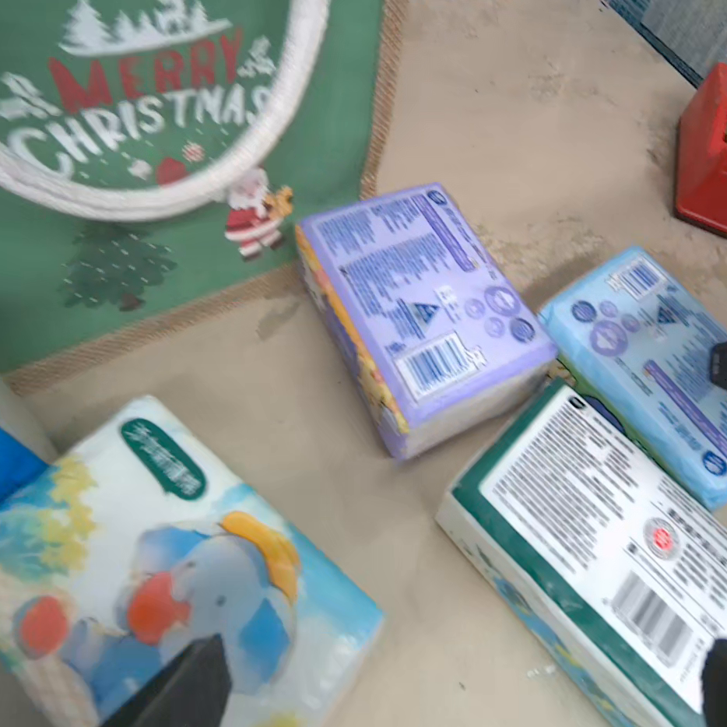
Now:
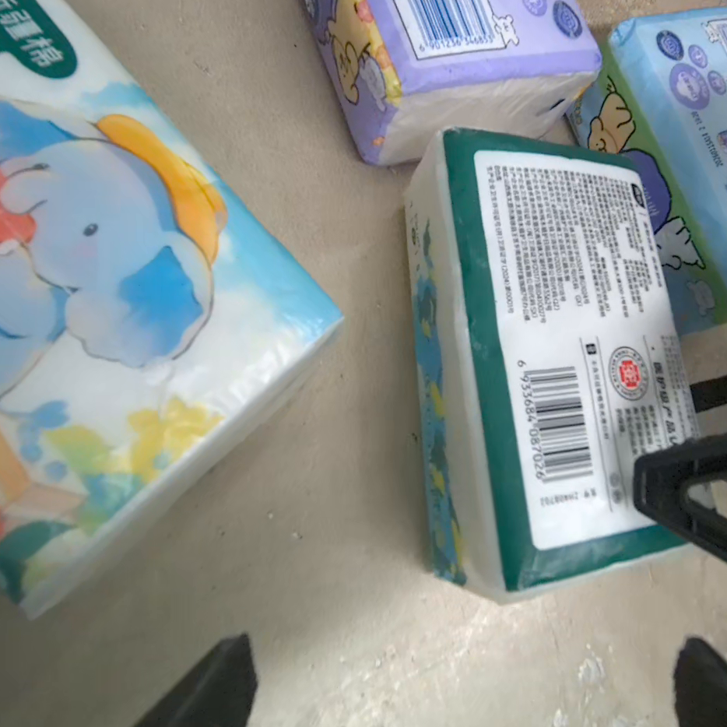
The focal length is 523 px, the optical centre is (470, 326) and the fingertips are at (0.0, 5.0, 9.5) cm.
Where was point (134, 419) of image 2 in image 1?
out of view
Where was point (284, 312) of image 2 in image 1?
[344, 625]
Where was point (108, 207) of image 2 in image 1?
[229, 581]
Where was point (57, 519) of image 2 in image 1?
out of view
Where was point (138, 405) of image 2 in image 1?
[255, 723]
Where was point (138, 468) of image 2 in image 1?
out of view
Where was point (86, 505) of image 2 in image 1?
out of view
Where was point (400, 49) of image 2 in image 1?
[403, 398]
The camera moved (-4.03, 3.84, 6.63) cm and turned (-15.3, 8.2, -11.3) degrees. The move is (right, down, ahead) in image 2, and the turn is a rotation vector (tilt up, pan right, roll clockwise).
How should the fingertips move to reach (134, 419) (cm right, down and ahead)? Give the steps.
Same point in image 1: out of view, so can't triangulate
Depth: about 11.0 cm
Right of the camera: about -7.1 cm
Down from the camera: about 1.8 cm
Offset = (right, down, depth) - fingertips = (-7.1, 1.8, 11.0) - (0.0, 5.0, 9.5) = (-7.1, -3.2, 1.5) cm
Would the fingertips close on that exact spot? no
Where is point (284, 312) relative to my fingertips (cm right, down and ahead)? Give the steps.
Same point in image 1: (344, 625)
Lens distortion: small, but non-square pixels can throw off triangulation
Depth: about 12.9 cm
Right of the camera = (x - centre x) * depth / focal length = (284 - 470) * 12.9 / 523 = -4.6 cm
Down from the camera = (y - centre y) * depth / focal length = (312 - 326) * 12.9 / 523 = -0.3 cm
Offset = (right, down, depth) - fingertips = (-4.6, -0.3, 12.9) - (0.0, 5.0, 9.5) = (-4.6, -5.3, 3.4) cm
Would the fingertips close on that exact spot? no
